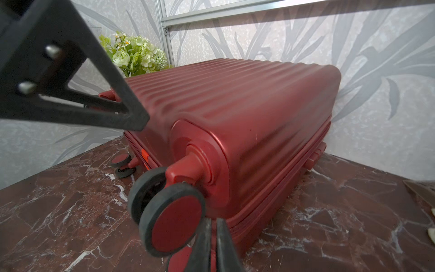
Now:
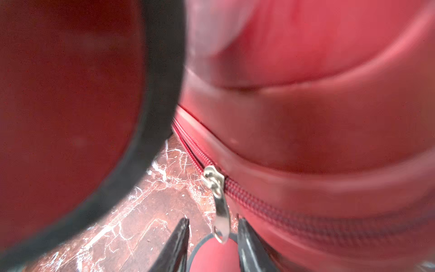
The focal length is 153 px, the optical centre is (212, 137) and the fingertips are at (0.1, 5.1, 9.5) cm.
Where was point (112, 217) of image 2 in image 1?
[89, 244]
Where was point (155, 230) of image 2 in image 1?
[133, 248]
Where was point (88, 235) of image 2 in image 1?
[65, 261]
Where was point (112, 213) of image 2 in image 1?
[88, 240]
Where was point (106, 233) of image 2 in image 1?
[86, 256]
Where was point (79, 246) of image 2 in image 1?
[58, 271]
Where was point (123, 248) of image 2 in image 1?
[106, 265]
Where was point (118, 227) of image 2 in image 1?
[97, 250]
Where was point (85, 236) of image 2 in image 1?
[61, 262]
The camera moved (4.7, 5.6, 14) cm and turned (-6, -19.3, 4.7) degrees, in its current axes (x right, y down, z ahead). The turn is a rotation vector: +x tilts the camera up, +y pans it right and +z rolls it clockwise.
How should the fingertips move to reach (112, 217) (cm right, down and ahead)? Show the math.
In image 1: (89, 244)
Lens distortion: small
Corrected for the turn = (89, 244) rotated by (6, 19.3, -4.7) degrees = (168, 213)
Parallax in x = 168 − 112 = 56 px
Pixels from centre = 168 − 212 = -44 px
Depth = (focal length × move right − pixels from centre × move ahead) / parallax = (153 × 4.7 − (-44) × 14) / 56 = (719.1 − (-616)) / 56 = 1335.1 / 56 = 23.8 cm
Right of the camera ≈ -15.5 cm
Down from the camera ≈ 11.8 cm
Offset = (right, down, depth) − fingertips = (-15.5, 11.8, 23.8) − (0.1, 5.1, 9.5) = (-15.6, 6.7, 14.3) cm
Between the fingers? no
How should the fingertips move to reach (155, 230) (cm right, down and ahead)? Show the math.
In image 1: (133, 248)
Lens distortion: small
Corrected for the turn = (133, 248) rotated by (6, 19.3, -4.7) degrees = (200, 220)
Parallax in x = 200 − 155 = 45 px
Pixels from centre = 200 − 212 = -12 px
Depth = (focal length × move right − pixels from centre × move ahead) / parallax = (153 × 4.7 − (-12) × 14) / 45 = (719.1 − (-168)) / 45 = 887.1 / 45 = 19.7 cm
Right of the camera ≈ -7.3 cm
Down from the camera ≈ 11.2 cm
Offset = (right, down, depth) − fingertips = (-7.3, 11.2, 19.7) − (0.1, 5.1, 9.5) = (-7.4, 6.1, 10.2) cm
Between the fingers? no
